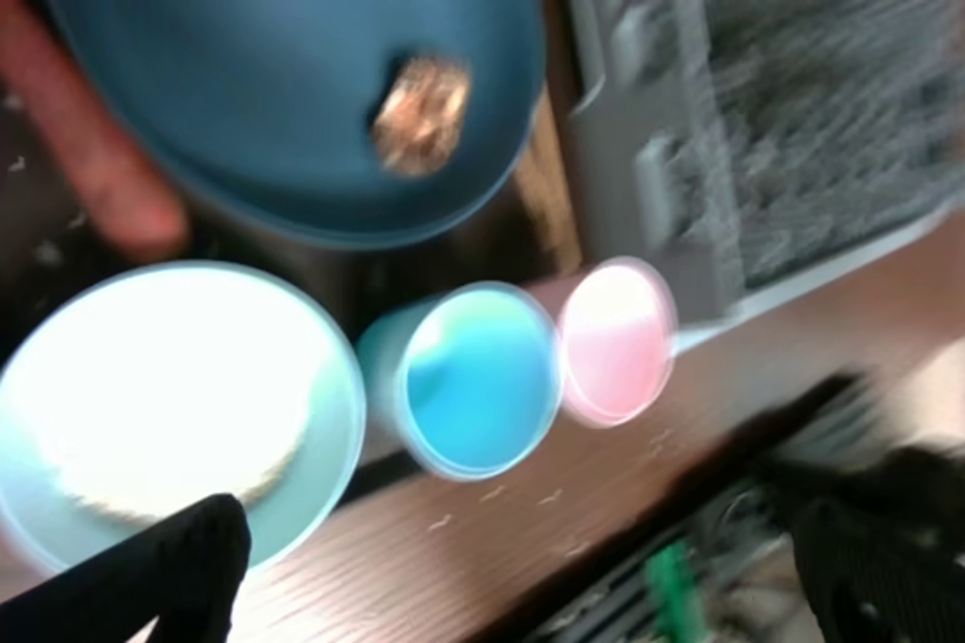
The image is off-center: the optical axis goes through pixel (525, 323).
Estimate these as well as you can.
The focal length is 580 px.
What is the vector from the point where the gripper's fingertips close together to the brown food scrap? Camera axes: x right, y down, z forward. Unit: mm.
[-53, -127, 191]
